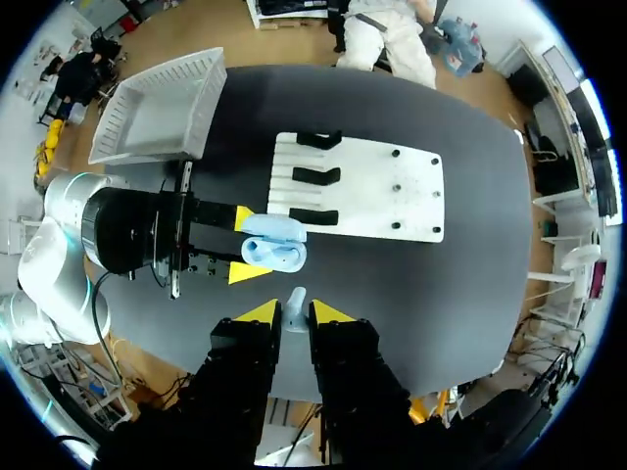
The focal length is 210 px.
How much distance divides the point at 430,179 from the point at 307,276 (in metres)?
0.267

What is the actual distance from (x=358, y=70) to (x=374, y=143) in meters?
0.190

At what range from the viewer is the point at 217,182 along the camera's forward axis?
0.328 metres

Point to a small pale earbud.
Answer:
[295,307]

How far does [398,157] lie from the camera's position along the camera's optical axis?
0.308 m

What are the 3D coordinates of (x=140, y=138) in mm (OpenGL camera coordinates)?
(-380, 212, -343)

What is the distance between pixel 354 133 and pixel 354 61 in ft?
2.054

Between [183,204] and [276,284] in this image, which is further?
[276,284]

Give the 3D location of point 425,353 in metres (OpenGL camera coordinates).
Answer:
(0.240, -0.245, -0.296)

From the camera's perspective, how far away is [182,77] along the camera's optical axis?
1.073ft

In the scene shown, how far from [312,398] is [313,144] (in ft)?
1.503

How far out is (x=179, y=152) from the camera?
26.3cm

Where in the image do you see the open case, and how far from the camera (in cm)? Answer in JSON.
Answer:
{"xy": [273, 244], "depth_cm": 15.4}

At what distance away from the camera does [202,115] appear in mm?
292

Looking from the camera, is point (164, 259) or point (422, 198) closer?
point (164, 259)

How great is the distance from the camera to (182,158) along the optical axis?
320 millimetres

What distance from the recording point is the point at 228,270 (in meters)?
0.162

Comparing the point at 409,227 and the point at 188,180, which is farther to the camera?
the point at 409,227

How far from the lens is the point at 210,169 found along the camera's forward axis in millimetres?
330
